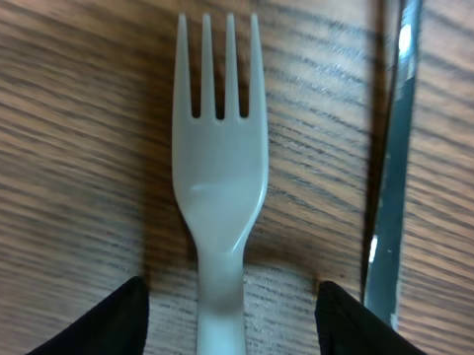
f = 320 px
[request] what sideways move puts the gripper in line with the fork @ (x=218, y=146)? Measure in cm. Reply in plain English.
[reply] Should be 0.3 cm left.
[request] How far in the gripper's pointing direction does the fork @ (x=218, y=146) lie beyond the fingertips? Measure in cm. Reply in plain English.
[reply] Still 1.1 cm.
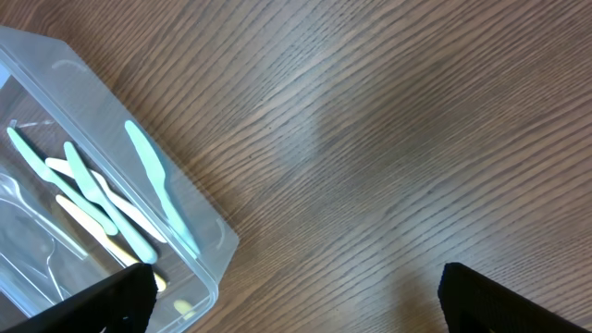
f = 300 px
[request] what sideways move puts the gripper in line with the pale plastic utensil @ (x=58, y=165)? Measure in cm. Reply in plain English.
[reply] Should be 28.3 cm left.
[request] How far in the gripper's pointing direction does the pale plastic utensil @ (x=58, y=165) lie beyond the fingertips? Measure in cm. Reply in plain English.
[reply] Still 25.0 cm.
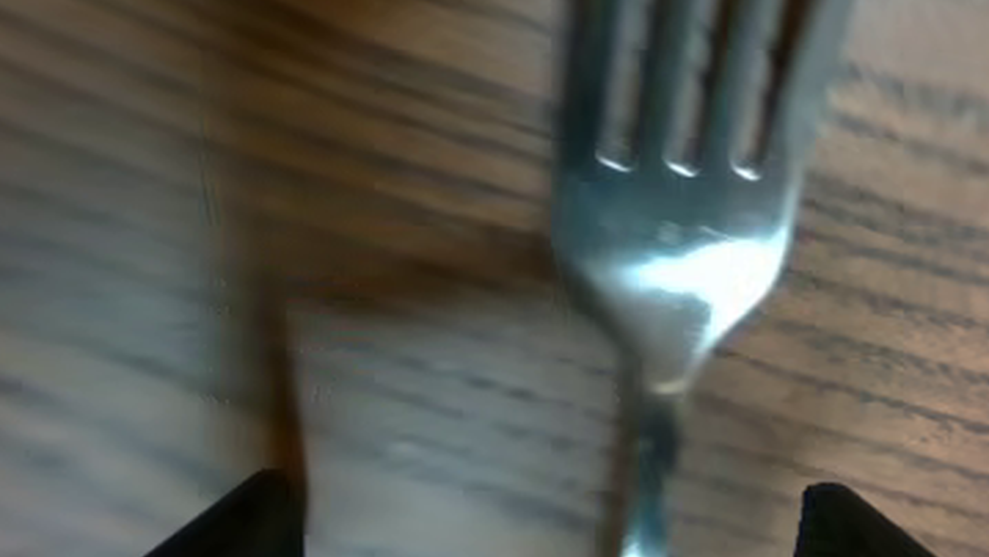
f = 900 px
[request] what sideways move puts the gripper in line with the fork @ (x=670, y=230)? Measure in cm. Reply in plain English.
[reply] Should be 1.2 cm right.
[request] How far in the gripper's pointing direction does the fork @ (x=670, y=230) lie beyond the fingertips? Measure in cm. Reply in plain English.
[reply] Still 0.9 cm.
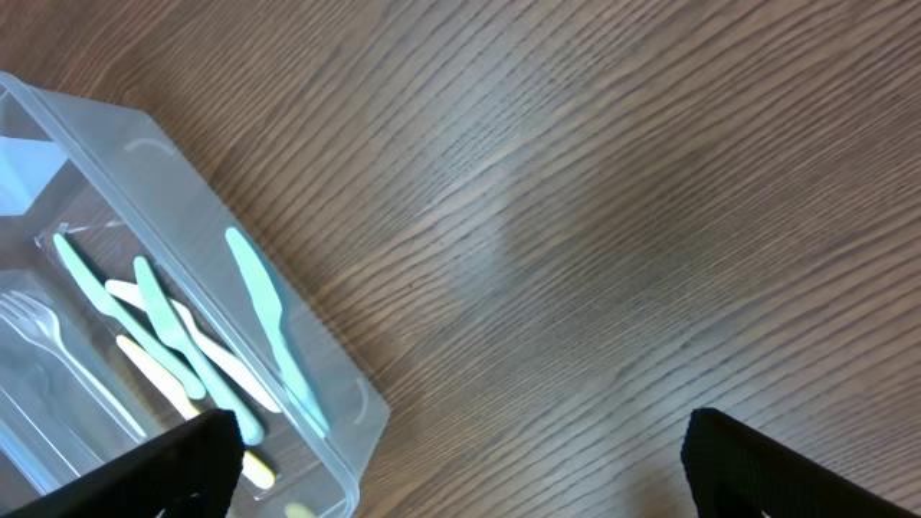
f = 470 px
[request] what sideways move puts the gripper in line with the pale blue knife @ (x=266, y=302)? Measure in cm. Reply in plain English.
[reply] Should be 14.1 cm left.
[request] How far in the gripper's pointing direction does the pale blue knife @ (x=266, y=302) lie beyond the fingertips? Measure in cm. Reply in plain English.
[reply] Still 22.5 cm.
